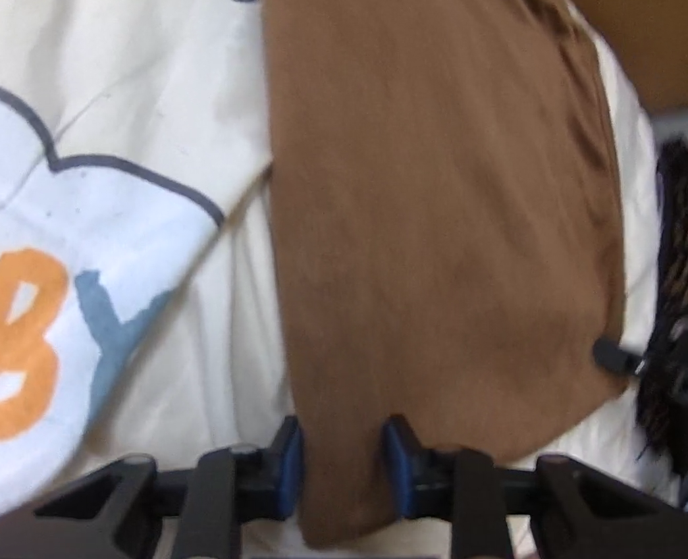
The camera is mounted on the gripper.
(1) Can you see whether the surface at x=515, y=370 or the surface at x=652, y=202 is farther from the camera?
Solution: The surface at x=652, y=202.
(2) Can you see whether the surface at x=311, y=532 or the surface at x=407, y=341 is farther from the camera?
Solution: The surface at x=407, y=341.
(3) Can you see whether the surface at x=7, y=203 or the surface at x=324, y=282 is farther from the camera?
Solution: The surface at x=324, y=282.
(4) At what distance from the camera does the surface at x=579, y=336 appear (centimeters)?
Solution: Roughly 25.8 centimetres.
